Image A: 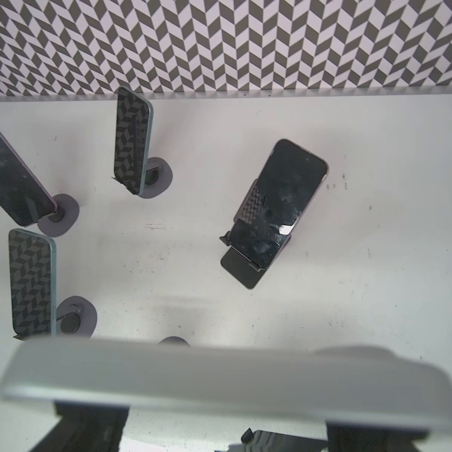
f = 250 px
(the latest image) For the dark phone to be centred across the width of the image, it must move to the left.
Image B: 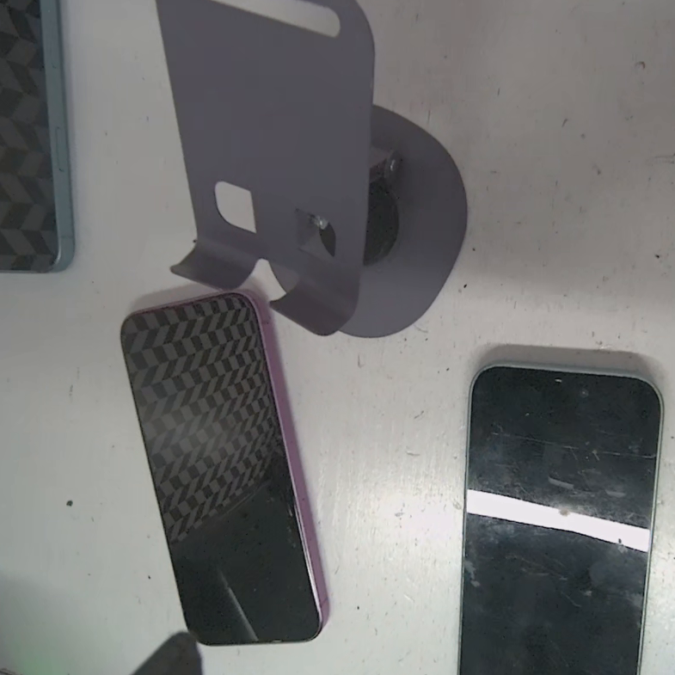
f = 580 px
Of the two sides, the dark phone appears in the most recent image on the left.
